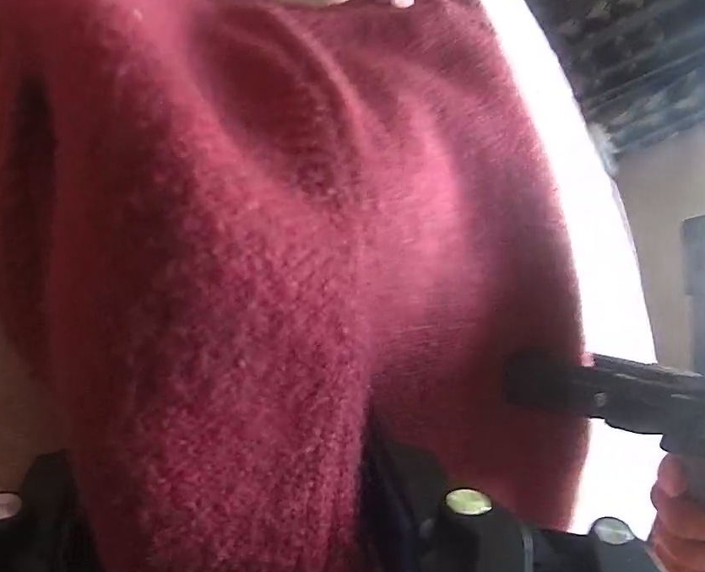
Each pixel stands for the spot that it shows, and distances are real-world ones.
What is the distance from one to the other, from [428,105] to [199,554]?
145 mm

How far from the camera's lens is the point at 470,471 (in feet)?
0.50

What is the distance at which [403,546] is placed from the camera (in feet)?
0.25

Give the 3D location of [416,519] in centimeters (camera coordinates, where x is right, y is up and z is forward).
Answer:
(1.2, -3.8, 7.9)

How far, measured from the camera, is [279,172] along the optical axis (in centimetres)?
9.3

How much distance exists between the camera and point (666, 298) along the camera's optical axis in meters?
1.83

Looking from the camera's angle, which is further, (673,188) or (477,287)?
(673,188)

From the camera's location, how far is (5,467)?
0.315 feet

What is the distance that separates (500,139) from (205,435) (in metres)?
0.16

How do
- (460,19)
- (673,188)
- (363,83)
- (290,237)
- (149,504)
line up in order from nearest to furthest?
1. (149,504)
2. (290,237)
3. (363,83)
4. (460,19)
5. (673,188)

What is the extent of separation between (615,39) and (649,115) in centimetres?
42.3

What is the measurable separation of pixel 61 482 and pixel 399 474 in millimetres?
59

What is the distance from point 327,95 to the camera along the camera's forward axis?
11.6 centimetres

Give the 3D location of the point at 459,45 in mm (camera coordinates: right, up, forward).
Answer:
(48, 96, 195)

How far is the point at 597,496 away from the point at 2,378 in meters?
0.40

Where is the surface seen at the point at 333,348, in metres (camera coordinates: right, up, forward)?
(-0.003, -0.010, 0.084)

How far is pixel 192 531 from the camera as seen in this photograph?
0.06m

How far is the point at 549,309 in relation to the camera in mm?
183

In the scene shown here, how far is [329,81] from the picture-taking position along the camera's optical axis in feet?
0.40

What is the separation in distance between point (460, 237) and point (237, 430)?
0.335 ft

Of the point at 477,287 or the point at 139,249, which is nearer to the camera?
the point at 139,249

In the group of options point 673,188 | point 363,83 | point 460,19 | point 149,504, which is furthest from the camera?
point 673,188

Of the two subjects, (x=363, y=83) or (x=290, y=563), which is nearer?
(x=290, y=563)
